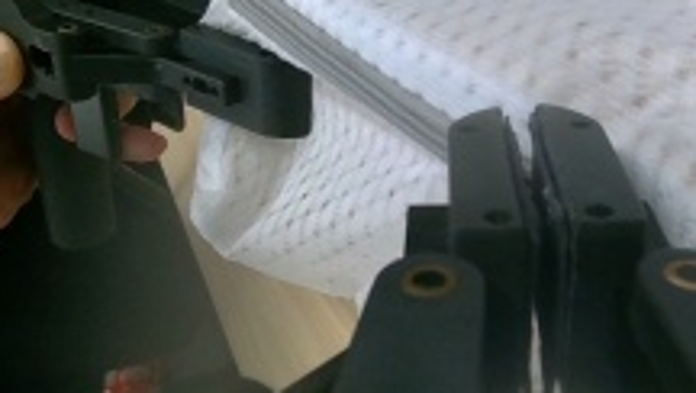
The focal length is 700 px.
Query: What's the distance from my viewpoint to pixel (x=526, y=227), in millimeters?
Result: 74
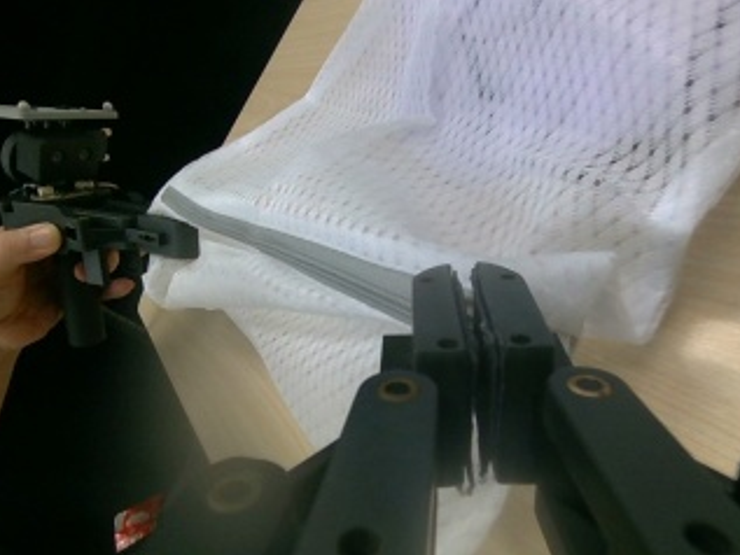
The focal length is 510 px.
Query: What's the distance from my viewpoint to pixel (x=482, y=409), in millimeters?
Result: 82
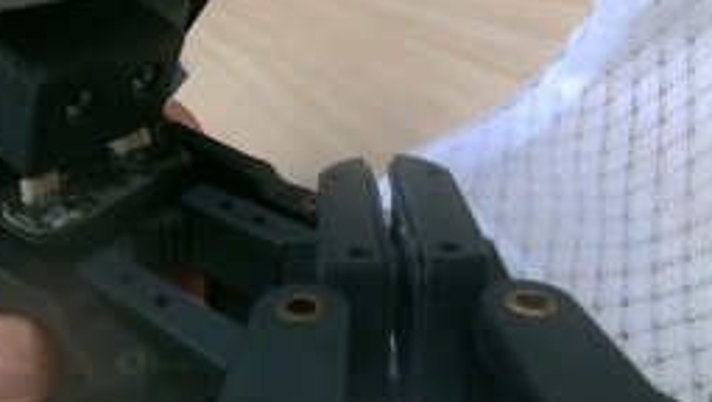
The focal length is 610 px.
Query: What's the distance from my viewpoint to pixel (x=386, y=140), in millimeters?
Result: 247
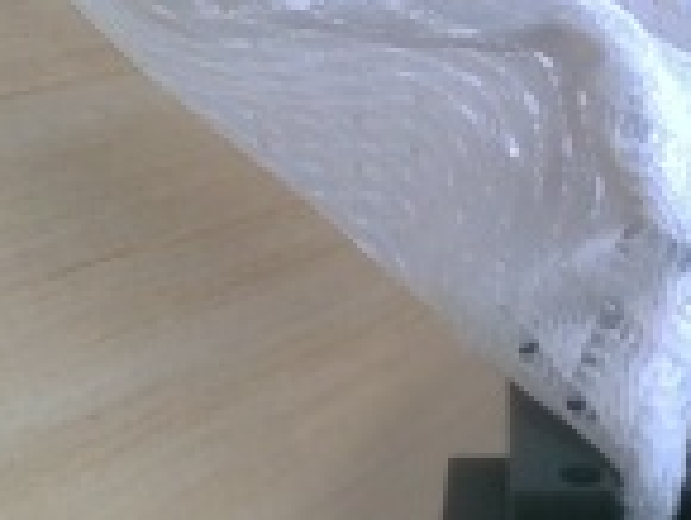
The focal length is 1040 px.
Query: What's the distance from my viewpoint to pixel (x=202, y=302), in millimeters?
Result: 162
